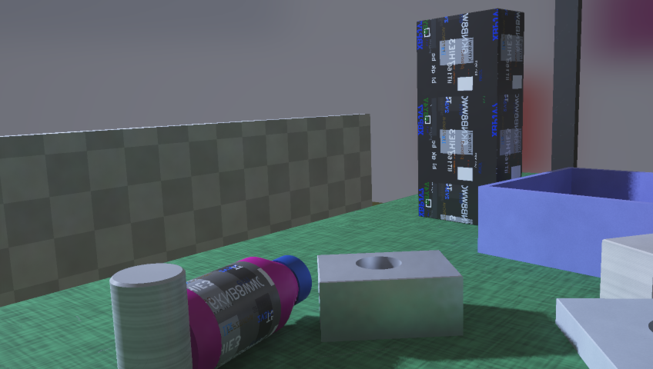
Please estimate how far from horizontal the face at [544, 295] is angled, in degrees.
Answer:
approx. 0°
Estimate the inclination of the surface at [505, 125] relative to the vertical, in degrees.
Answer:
approx. 0°
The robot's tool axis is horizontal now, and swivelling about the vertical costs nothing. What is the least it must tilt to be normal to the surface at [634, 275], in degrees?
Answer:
approx. 0°
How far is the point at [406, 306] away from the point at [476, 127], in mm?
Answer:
approx. 299 millimetres
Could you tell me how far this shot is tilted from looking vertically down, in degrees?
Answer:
approx. 82°
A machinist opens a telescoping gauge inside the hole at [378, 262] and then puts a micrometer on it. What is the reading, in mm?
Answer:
approx. 27 millimetres
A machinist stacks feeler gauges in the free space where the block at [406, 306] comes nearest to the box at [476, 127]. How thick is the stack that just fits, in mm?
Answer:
approx. 216 millimetres
